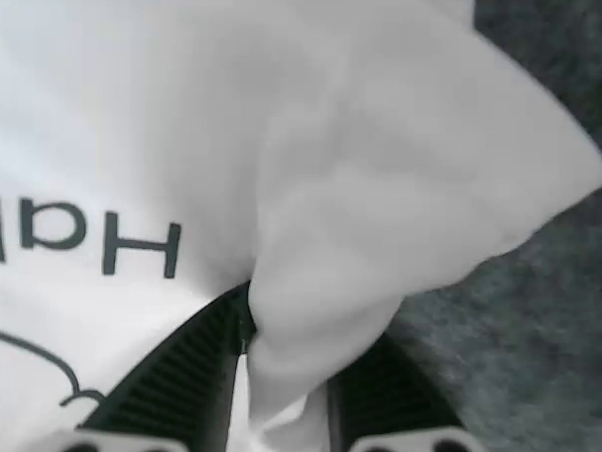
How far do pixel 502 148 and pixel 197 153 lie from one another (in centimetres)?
8.7

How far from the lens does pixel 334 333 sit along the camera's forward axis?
140mm

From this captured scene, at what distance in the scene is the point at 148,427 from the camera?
0.336 ft

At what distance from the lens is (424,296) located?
0.426 feet

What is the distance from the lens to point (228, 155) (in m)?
0.13

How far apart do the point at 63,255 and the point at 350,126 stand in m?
0.10

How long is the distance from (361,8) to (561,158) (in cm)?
6.9

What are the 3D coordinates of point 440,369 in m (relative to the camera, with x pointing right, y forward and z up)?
(0.042, 0.133, -0.043)

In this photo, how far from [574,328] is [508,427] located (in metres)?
0.04

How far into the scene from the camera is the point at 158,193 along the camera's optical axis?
139mm

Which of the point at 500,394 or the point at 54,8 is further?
the point at 500,394

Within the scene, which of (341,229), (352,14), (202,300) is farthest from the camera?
(202,300)

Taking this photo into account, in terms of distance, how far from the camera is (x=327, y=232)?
0.14 metres

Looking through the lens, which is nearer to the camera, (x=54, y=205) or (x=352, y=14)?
(x=352, y=14)

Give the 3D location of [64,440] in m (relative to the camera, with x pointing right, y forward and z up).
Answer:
(-0.047, 0.091, -0.043)

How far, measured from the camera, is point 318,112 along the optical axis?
0.12m

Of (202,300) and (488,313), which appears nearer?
(488,313)

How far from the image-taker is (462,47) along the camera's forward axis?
0.370ft

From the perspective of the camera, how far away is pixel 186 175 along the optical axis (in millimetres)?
137

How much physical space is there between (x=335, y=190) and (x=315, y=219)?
0.036 ft

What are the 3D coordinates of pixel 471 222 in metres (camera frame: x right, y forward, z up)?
(0.051, 0.133, 0.001)

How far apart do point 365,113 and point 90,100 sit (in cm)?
7.6

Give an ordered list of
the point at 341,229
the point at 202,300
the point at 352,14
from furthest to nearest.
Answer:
the point at 202,300 > the point at 341,229 > the point at 352,14
